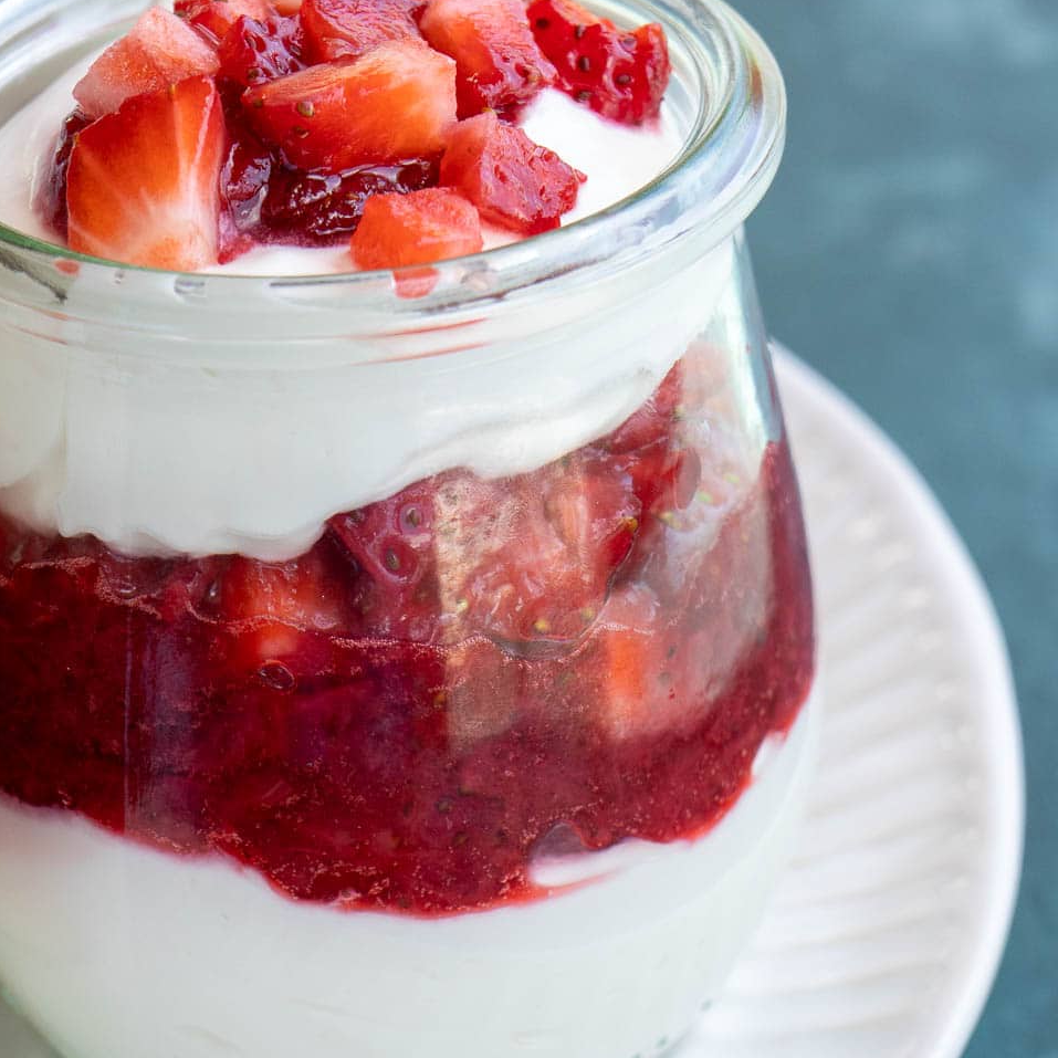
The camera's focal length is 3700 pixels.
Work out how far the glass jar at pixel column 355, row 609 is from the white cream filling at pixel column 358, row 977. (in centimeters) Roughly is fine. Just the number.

3

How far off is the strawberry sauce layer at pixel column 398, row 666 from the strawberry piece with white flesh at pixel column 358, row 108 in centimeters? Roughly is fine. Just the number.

4

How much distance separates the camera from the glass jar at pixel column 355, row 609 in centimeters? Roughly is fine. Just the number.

28

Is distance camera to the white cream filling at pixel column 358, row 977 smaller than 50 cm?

yes

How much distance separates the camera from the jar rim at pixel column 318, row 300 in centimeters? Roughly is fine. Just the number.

26

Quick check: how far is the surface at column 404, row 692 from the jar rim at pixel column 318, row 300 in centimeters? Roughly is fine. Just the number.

3

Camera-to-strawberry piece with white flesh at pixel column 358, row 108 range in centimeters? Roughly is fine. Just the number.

28

